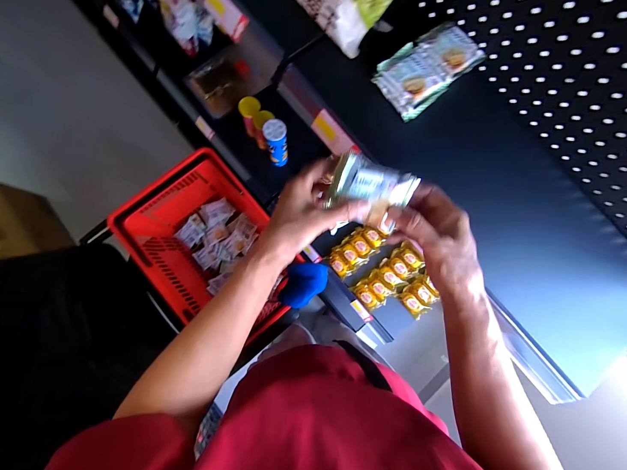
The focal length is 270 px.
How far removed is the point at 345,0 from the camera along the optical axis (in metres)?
0.39

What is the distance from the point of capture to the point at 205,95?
0.94 meters

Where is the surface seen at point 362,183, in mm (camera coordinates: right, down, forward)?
(55, -58, 303)

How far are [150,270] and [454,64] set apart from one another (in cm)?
76.1

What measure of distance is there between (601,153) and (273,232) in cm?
48.2

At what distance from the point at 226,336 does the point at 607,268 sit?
0.62 metres

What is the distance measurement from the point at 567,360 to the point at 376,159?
21.67 inches

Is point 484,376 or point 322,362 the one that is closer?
point 484,376

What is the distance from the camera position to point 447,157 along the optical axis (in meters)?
0.59

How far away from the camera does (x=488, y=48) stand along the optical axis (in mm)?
408

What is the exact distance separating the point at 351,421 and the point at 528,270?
1.689 feet

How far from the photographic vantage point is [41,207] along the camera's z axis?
1.19 meters

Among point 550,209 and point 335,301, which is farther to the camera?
point 335,301

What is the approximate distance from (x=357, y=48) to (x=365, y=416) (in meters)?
0.54

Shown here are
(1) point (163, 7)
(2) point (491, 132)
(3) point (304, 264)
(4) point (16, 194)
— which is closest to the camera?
(2) point (491, 132)

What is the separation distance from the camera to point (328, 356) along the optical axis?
0.43 metres

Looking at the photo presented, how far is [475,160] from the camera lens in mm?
557

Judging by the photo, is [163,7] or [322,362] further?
[163,7]

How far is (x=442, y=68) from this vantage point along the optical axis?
1.360 ft

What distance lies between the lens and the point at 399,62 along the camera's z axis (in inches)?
15.75

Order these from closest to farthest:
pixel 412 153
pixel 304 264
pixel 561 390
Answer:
1. pixel 561 390
2. pixel 412 153
3. pixel 304 264

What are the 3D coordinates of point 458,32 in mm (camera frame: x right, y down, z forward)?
(225, -314, 412)

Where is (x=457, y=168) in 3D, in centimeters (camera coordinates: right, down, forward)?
(32.2, -15.0, 59.5)
